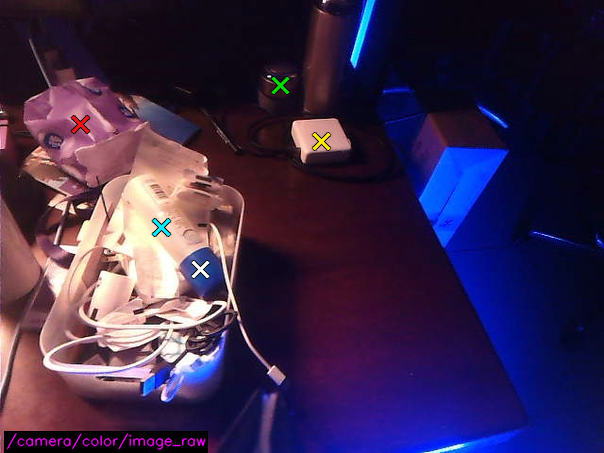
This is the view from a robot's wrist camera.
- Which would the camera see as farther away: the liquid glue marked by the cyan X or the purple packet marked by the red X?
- the purple packet
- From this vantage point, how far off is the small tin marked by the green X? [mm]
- approx. 694 mm
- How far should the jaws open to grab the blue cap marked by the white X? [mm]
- approx. 36 mm
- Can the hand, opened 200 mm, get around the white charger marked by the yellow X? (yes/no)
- yes
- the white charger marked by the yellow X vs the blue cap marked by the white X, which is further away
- the white charger
